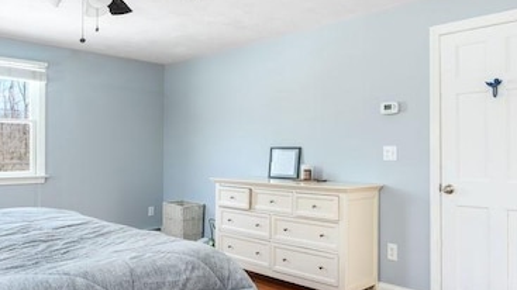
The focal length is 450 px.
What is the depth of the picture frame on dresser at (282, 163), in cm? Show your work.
Edge pixels: (268, 162), (301, 162)
True span ≈ 29.9 cm
Span in the image = 301 − 268 = 33 px
Depth = focal length × true span ÷ span in the image = 450 × 29.9 ÷ 33 = 407.7 cm
